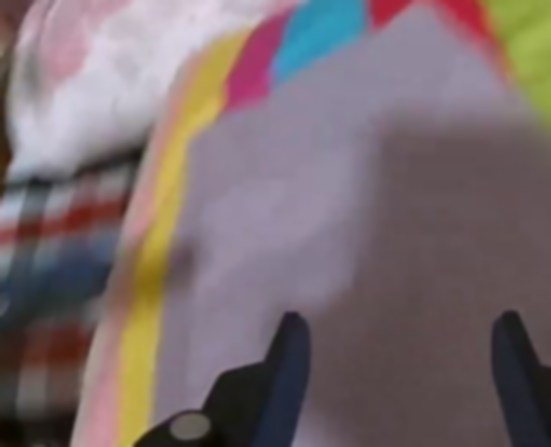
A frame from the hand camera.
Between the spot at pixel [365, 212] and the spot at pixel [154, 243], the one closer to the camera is the spot at pixel [365, 212].
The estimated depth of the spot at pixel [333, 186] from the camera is 251 millimetres.
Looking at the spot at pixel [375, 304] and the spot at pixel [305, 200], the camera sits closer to the spot at pixel [375, 304].
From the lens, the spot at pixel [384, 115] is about 258 millimetres away.
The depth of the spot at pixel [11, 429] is 483 millimetres.
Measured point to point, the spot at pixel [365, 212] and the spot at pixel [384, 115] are 57 millimetres apart.
